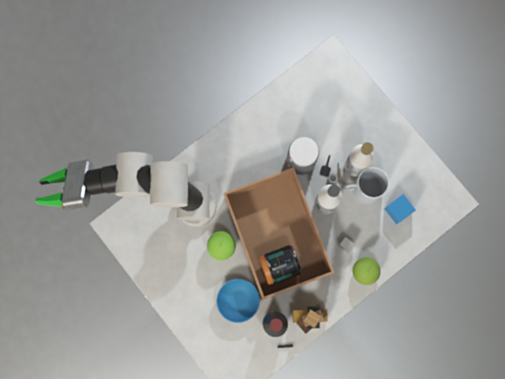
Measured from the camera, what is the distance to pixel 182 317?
1.965m

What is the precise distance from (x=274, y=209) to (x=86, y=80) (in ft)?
4.320

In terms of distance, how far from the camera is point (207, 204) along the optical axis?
1.885m

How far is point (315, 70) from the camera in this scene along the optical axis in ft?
6.803

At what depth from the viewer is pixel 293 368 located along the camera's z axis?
2792 millimetres

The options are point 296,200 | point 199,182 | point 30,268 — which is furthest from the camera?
point 30,268

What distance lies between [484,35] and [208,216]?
1.691m

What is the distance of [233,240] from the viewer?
194.4 centimetres

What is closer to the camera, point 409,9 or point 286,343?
point 286,343

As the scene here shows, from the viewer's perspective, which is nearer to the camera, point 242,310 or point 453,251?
point 242,310

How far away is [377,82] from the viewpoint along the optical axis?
116.96 inches

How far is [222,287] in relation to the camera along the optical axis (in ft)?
6.381

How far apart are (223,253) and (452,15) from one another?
1.671 m

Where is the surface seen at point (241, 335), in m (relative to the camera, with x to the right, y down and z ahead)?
(-0.031, 0.393, 1.956)

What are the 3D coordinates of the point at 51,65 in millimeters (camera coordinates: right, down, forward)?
(-823, -510, 2988)

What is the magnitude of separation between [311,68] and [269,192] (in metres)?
0.377

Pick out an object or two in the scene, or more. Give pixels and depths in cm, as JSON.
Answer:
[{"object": "jar", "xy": [302, 155], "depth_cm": 190.3}, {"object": "bowl", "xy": [237, 301], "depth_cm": 196.7}]

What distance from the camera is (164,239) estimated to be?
1.999m
